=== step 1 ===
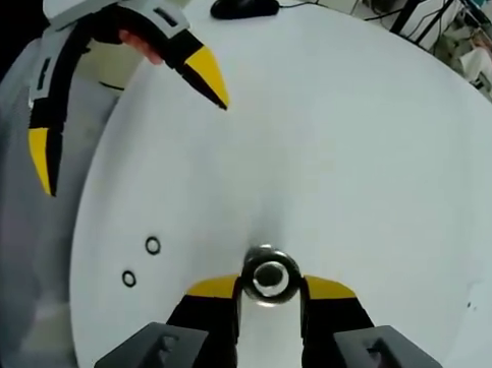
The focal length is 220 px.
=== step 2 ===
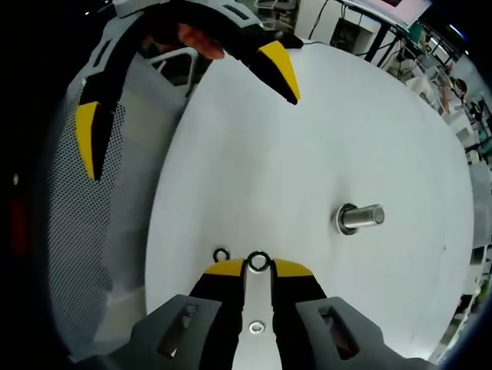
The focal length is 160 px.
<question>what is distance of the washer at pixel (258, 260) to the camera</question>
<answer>5.0 inches or so.</answer>
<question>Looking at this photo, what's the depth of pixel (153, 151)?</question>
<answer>7.5 inches, roughly.</answer>
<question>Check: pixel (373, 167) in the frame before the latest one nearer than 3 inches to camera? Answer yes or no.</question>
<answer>no</answer>
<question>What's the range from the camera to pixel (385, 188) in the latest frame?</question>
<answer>Around 7.1 inches.</answer>
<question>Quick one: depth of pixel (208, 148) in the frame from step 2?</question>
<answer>I'd say 7.6 inches.</answer>
